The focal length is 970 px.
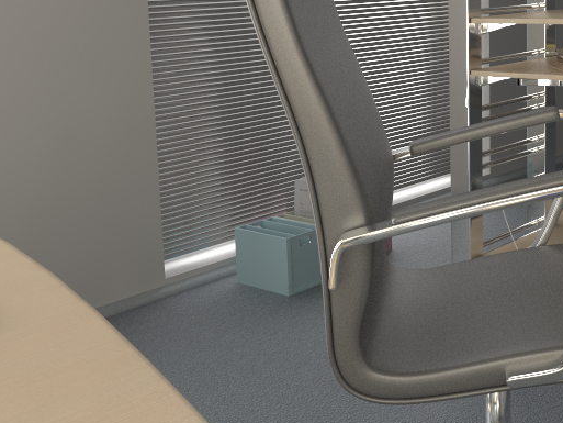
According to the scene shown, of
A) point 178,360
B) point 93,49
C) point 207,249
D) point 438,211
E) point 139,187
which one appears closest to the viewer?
point 438,211

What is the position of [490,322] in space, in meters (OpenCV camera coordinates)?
(0.31, 0.16, 1.45)

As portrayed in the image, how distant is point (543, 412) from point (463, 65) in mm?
1097

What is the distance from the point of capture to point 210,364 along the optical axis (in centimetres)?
270

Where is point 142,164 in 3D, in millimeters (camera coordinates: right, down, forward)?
(-447, -153, 3153)

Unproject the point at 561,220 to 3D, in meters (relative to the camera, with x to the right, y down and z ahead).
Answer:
(1.00, 0.03, 3.45)

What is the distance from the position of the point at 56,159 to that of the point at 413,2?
1909 mm

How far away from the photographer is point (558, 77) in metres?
2.69

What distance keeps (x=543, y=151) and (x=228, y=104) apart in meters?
1.12

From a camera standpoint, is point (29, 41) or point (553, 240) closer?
point (29, 41)

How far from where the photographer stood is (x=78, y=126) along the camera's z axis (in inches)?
117

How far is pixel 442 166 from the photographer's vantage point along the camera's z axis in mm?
4488

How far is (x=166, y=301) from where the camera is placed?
3.23 metres

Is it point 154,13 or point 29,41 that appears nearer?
point 29,41

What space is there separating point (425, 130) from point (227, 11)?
1311mm

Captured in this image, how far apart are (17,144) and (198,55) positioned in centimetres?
78

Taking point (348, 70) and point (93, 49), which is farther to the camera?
point (93, 49)

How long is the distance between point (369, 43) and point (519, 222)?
37.9 inches

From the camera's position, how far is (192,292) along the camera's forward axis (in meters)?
3.30

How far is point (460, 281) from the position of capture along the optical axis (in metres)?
1.67

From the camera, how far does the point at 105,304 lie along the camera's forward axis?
3.13m

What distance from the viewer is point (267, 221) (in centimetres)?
341

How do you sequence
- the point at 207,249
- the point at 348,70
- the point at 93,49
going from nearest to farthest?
1. the point at 348,70
2. the point at 93,49
3. the point at 207,249
